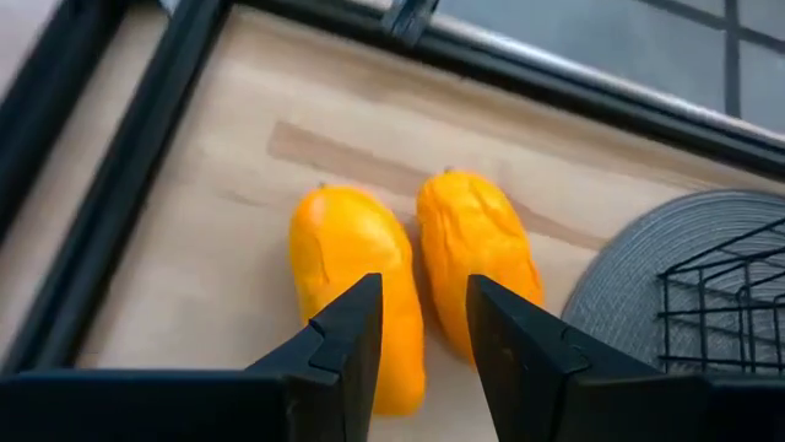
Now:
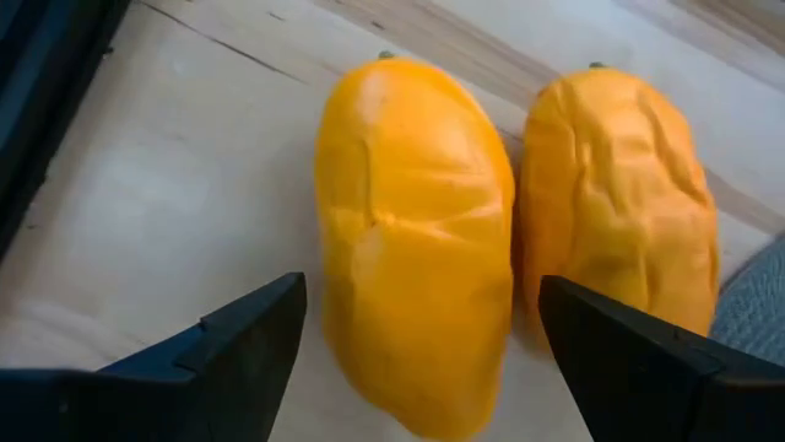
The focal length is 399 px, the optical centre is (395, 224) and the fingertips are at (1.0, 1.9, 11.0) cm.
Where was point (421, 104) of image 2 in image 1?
[345, 210]
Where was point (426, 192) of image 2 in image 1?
[356, 258]
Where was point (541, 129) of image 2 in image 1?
[423, 210]
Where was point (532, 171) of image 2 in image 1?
[424, 235]
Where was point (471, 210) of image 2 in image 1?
[384, 264]
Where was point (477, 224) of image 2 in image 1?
[390, 271]
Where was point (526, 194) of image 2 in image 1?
[422, 250]
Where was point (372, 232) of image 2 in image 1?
[328, 286]
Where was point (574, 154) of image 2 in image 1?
[440, 222]
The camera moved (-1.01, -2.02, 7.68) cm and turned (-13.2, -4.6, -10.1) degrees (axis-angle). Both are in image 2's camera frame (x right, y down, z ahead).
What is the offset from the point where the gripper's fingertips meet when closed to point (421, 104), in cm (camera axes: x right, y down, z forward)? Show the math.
Same point in image 1: (345, 210)
Lens distortion: small
With the camera's turn undone = (345, 210) rotated by (13.2, 4.6, 10.1) degrees = (388, 110)
Parallax in x = 388 - 421 = -33 px
Pixels from centre = 388 - 395 = -7 px
Depth = (focal length · move right - pixels from centre · move ahead) / parallax = (399 · (-1.01) - (-7) · 7.68) / (-33) = (-402.99 - (-53.76)) / (-33) = -349.23 / (-33) = 10.6 cm
Right of the camera = (x - centre x) · depth / focal length = (421 - 395) · 10.6 / 399 = 0.7 cm
Down from the camera = (y - centre y) · depth / focal length = (104 - 224) · 10.6 / 399 = -3.2 cm
Offset = (right, down, depth) - fingertips = (0.7, -3.2, 10.6) - (1.0, 1.9, 11.0) = (-0.3, -5.1, -0.4) cm
Between the fingers? no
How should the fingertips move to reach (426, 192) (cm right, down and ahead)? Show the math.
Same point in image 1: (356, 258)
Lens distortion: small
With the camera's turn undone = (356, 258) rotated by (13.2, 4.6, 10.1) degrees = (391, 161)
Parallax in x = 391 - 426 = -35 px
Pixels from centre = 391 - 395 = -4 px
Depth = (focal length · move right - pixels from centre · move ahead) / parallax = (399 · (-1.01) - (-4) · 7.68) / (-35) = (-402.99 - (-30.72)) / (-35) = -372.27 / (-35) = 10.6 cm
Right of the camera = (x - centre x) · depth / focal length = (426 - 395) · 10.6 / 399 = 0.8 cm
Down from the camera = (y - centre y) · depth / focal length = (192 - 224) · 10.6 / 399 = -0.9 cm
Offset = (right, down, depth) - fingertips = (0.8, -0.9, 10.6) - (1.0, 1.9, 11.0) = (-0.2, -2.8, -0.4) cm
Between the fingers? no
